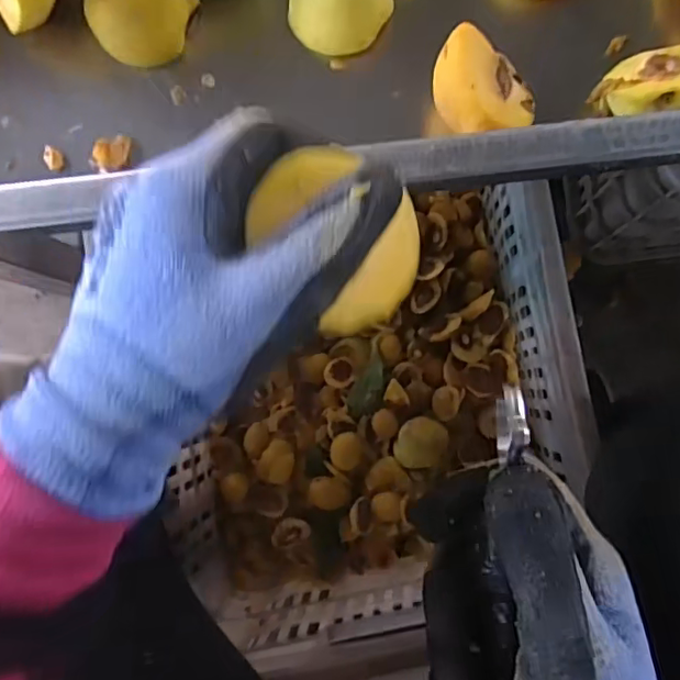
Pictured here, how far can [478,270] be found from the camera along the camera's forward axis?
1.962ft

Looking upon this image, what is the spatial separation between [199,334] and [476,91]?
7.21 inches

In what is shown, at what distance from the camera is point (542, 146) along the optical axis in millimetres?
278

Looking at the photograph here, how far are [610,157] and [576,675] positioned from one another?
0.212 meters

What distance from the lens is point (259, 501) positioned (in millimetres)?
616

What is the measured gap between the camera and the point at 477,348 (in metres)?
0.587

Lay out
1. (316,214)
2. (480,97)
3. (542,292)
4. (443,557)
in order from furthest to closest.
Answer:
(542,292) → (480,97) → (443,557) → (316,214)

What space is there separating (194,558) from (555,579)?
0.424 m

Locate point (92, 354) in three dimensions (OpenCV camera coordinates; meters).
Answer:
(-0.073, 0.004, 0.195)

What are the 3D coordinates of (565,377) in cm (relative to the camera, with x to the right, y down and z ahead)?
(16.8, 2.8, 45.1)

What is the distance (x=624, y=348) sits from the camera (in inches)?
26.43

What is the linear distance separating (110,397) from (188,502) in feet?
1.280

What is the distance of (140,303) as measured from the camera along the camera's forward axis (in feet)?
0.621

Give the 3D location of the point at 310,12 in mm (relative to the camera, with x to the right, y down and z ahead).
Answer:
(-16, -179, 337)

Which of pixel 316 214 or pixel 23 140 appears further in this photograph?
pixel 23 140

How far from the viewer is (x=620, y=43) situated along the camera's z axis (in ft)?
1.078

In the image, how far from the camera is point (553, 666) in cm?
19.6

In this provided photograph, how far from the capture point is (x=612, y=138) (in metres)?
0.275

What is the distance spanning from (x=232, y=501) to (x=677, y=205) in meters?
0.486

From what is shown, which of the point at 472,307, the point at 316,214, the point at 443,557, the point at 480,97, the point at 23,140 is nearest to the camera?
the point at 316,214

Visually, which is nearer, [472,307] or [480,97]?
[480,97]

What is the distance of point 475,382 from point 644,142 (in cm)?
33.3

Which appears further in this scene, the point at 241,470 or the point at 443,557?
the point at 241,470
